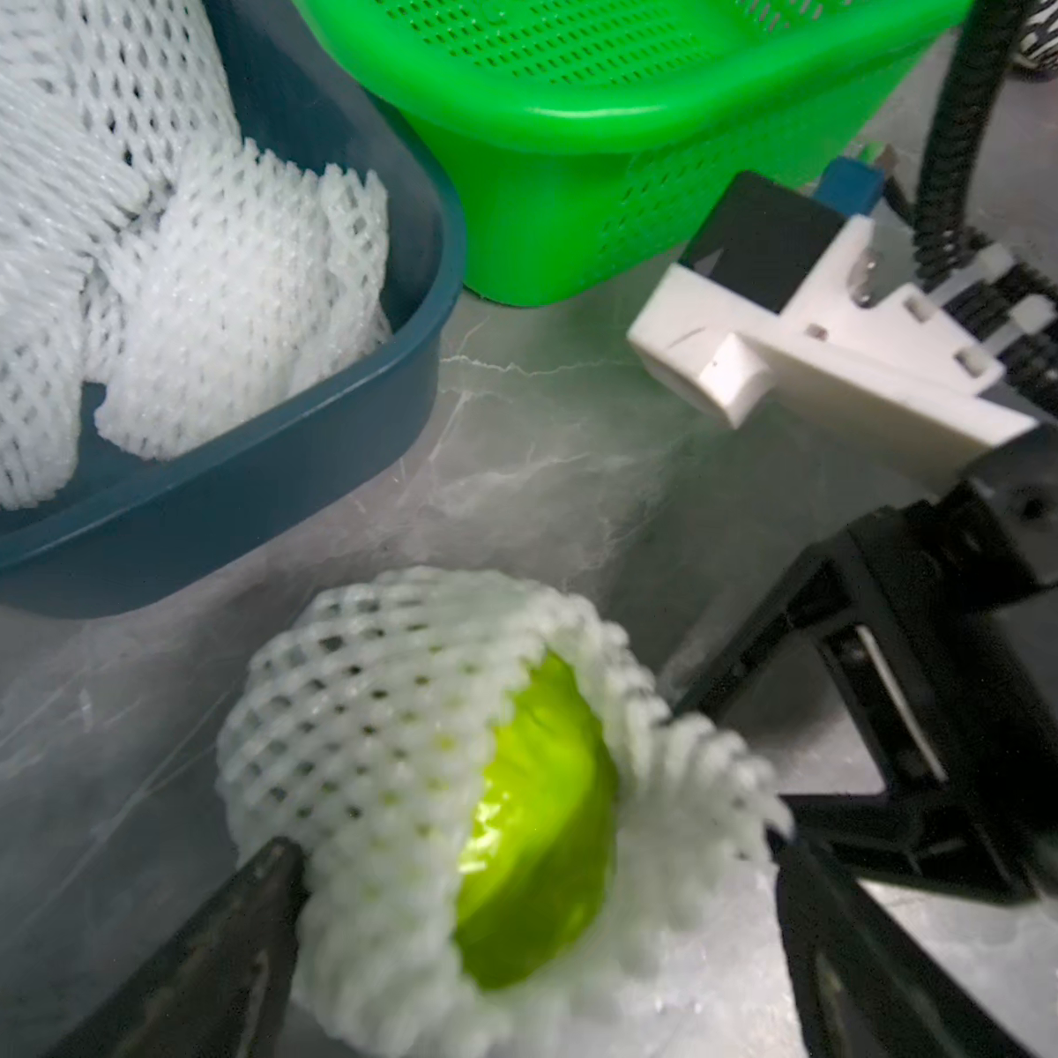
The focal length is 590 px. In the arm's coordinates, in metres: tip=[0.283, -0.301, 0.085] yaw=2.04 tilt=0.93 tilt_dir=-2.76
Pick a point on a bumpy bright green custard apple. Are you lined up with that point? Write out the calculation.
Bumpy bright green custard apple: pixel (540, 826)
Where the gripper would land, going straight down: (523, 858)
Offset right in the picture ≈ -0.002 m
Offset up in the picture ≈ 0.005 m
Picture right, in the arm's axes = (cos(yaw), sin(yaw)) = (cos(2.04), sin(2.04)) = (-0.452, 0.892)
Picture up, in the arm's axes = (-sin(yaw), cos(yaw)) = (-0.892, -0.452)
Move = offset right × picture right + offset up × picture up = -0.002 × (-0.452, 0.892) + 0.005 × (-0.892, -0.452) = (-0.004, -0.004) m
Goal = tip + move = (0.283, -0.301) + (-0.004, -0.004) = (0.279, -0.305) m
Length of the move = √((-0.004)² + (-0.004)²) = 0.006 m
Lined up (within 0.02 m)? 0.006 < 0.02, so yes
